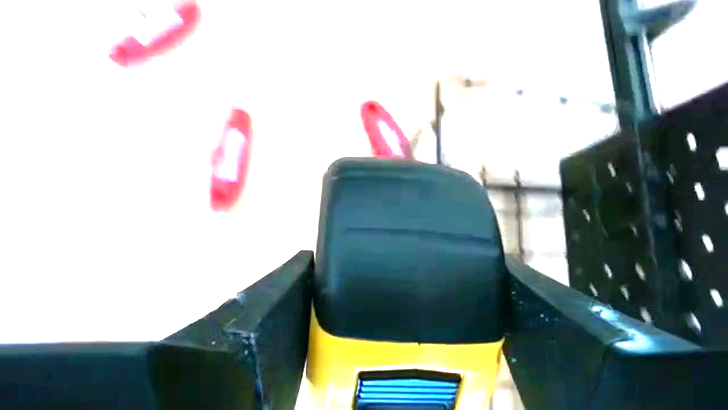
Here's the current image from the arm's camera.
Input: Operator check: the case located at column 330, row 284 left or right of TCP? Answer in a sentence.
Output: From the hand's current position, the case located at column 330, row 284 is to the left.
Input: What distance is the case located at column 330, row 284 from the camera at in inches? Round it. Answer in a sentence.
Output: From where the picture was taken, the case located at column 330, row 284 is about 3 in away.
